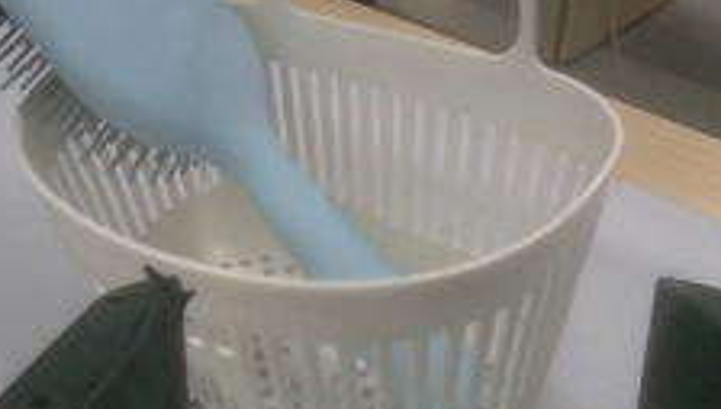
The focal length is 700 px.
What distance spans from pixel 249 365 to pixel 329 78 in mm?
124

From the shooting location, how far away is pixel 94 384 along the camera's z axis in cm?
6.8

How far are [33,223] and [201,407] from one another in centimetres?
18.1

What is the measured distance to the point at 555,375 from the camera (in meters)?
0.246

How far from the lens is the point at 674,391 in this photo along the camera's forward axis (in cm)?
8.9

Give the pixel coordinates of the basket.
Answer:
(477, 355)

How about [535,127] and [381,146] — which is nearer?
[535,127]

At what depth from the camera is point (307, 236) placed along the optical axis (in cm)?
20.3

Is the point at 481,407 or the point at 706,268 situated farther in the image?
the point at 706,268

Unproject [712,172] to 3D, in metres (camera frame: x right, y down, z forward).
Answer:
(0.185, -0.016, 0.372)

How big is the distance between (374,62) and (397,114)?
1.9 centimetres

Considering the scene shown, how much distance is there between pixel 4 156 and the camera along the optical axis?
1.199 feet

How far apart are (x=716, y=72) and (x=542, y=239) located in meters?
1.912

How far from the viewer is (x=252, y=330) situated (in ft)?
0.485

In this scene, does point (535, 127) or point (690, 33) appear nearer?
point (535, 127)

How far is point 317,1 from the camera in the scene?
1.782 ft

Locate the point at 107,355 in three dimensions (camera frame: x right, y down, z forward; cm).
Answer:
(-2.7, 1.6, 7.4)

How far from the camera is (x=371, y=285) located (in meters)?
0.140
